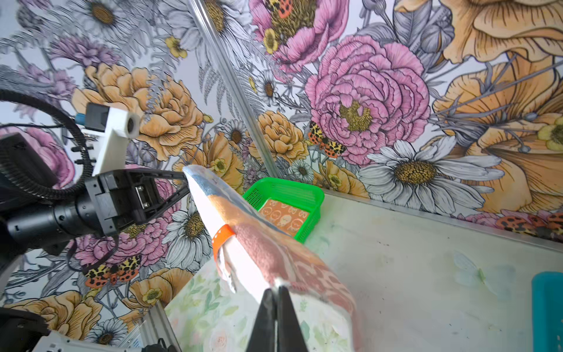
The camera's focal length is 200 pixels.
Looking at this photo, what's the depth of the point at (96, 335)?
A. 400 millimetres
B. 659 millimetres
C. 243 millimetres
B
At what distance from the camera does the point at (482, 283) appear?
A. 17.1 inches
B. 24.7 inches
A
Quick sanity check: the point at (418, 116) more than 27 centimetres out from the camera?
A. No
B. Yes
B
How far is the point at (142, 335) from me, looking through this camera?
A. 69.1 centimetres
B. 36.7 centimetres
A
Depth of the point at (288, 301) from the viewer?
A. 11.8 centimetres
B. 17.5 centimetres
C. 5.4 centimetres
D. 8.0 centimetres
D
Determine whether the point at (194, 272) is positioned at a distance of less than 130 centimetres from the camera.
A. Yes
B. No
A
